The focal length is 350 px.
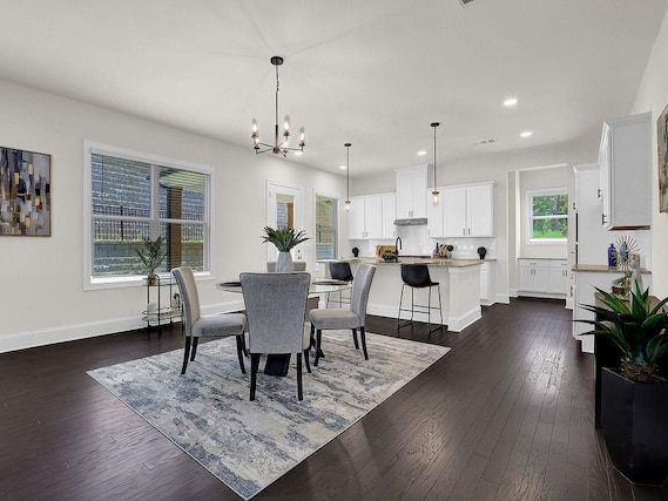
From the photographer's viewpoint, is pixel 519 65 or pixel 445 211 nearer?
pixel 519 65

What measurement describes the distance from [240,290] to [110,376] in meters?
1.41

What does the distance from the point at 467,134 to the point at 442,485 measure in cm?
523

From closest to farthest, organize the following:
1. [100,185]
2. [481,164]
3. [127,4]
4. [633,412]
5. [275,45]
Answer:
[633,412], [127,4], [275,45], [100,185], [481,164]

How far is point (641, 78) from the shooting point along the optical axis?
3.76m

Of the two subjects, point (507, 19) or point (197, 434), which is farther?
point (507, 19)

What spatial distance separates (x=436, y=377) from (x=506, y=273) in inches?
183

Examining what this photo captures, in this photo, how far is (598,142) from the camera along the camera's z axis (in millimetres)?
6006

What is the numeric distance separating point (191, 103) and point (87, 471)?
394 cm

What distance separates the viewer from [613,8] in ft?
8.77

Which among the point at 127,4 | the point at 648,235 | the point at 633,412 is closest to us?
the point at 633,412

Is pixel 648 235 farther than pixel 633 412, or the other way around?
pixel 648 235

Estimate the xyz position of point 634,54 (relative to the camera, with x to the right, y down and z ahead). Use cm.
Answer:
(279, -182, 331)

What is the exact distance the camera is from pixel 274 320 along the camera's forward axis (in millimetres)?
2571

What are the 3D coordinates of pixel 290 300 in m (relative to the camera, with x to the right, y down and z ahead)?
(-0.32, 0.37, 2.55)

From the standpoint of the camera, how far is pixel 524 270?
7606 mm

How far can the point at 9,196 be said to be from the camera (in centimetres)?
366

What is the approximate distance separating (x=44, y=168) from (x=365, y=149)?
4829 millimetres

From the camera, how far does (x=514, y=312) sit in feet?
19.8

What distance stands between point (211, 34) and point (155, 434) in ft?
10.0

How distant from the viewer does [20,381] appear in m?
2.89

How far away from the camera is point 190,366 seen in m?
3.27

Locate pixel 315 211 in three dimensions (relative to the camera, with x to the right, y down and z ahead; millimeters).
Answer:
(-434, -879, 7898)
